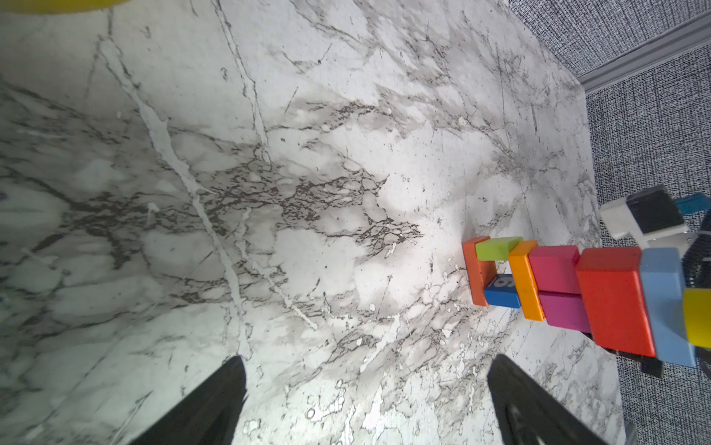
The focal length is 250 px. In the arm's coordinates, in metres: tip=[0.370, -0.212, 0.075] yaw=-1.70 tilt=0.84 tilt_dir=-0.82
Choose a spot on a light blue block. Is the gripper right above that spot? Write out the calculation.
Light blue block: at (660, 266)
Going straight down, the gripper lands at: (297, 333)
Offset right in the picture ~ 0.168 m
Offset up in the picture ~ 0.036 m
Picture right, in the arm's axes = (cos(yaw), sin(yaw)) = (cos(-1.70), sin(-1.70)) = (-0.129, -0.992)
Picture up, in the arm's axes = (-sin(yaw), cos(yaw)) = (0.992, -0.129)
Move = offset right * picture right + offset up * picture up = 0.168 * (-0.129, -0.992) + 0.036 * (0.992, -0.129) = (0.014, -0.171) m
Goal = tip + move = (0.370, -0.212) + (0.014, -0.171) = (0.384, -0.383) m
Length of the move = sqrt(0.014**2 + (-0.171)**2) = 0.172 m
Lined up (within 0.02 m)? 0.172 >= 0.02, so no
